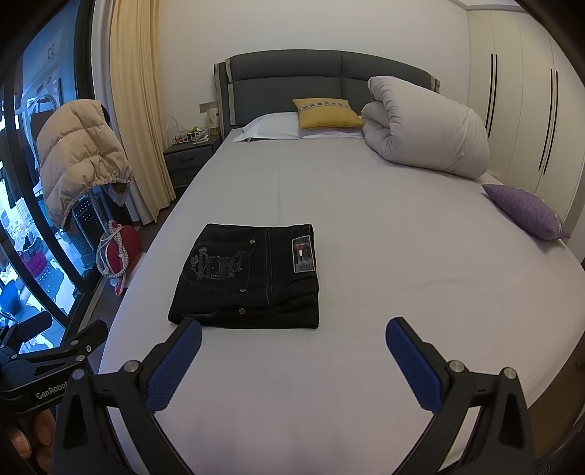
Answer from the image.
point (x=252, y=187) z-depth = 28 inches.
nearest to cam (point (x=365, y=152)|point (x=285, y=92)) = Point (x=365, y=152).
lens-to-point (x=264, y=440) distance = 8 inches.
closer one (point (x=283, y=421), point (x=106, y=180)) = Point (x=283, y=421).
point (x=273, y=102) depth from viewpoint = 58 inches.
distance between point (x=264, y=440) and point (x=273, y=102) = 75 inches.
